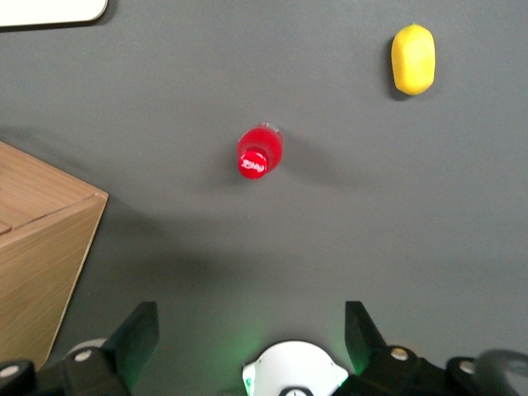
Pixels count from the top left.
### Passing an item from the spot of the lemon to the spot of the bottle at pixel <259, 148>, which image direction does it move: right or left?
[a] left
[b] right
a

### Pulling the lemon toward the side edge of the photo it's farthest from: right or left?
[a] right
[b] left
b

